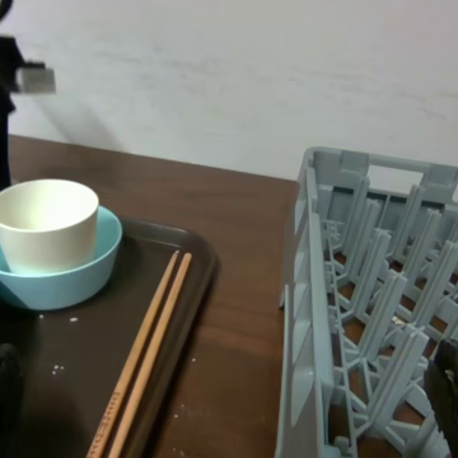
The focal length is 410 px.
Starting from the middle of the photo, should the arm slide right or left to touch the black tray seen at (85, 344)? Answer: left
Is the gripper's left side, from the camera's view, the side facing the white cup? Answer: yes
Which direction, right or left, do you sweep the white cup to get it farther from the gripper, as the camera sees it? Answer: left
